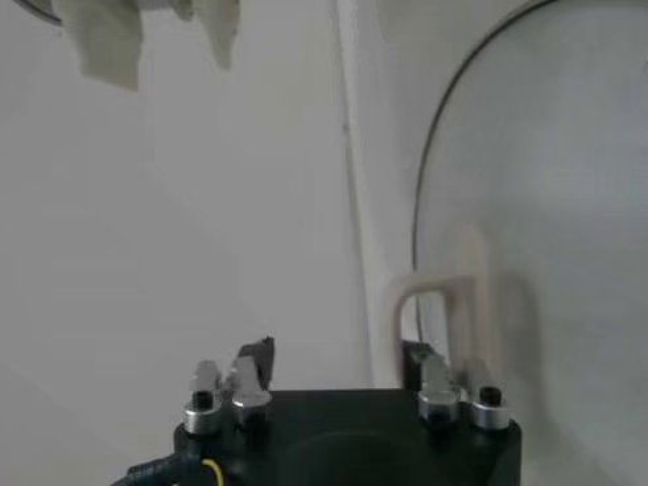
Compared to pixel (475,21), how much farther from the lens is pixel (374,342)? 31.1 centimetres
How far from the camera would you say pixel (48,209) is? 49.6 centimetres
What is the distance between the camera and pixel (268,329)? 55.1 centimetres
